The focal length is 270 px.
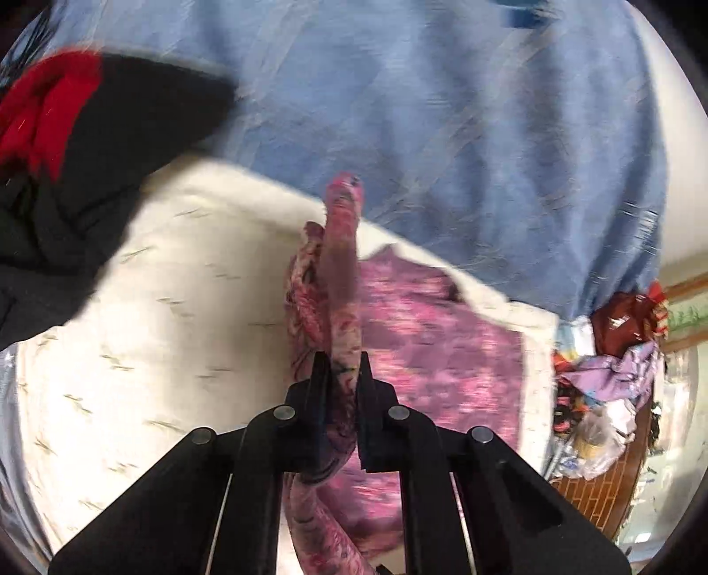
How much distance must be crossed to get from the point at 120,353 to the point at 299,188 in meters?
0.184

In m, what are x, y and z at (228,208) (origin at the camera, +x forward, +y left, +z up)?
(0.188, 0.089, 0.063)

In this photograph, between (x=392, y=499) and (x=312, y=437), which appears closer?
(x=312, y=437)

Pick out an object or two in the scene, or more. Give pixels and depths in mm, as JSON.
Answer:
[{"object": "cream leaf-print sheet", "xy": [176, 301], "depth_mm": 145}, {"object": "purple floral garment", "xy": [425, 345], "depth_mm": 220}, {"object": "blue plaid cloth", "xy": [465, 133], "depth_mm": 176}]

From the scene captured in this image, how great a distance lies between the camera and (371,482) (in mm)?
175

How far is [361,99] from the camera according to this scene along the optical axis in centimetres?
15.5

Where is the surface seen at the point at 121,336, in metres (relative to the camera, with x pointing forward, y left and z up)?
(0.118, 0.132, -0.027)

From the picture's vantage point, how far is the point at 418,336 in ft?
0.714

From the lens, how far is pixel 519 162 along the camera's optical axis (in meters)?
0.196

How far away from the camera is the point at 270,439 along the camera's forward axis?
0.063 m

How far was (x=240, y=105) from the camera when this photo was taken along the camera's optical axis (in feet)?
0.491

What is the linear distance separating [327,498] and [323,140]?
26.7 cm

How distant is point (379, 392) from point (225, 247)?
146 millimetres

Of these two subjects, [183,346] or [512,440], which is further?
[512,440]

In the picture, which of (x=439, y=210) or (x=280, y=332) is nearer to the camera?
(x=280, y=332)

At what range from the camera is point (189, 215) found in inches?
6.59

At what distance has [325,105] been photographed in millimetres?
158

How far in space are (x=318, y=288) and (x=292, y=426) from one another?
7.3 centimetres
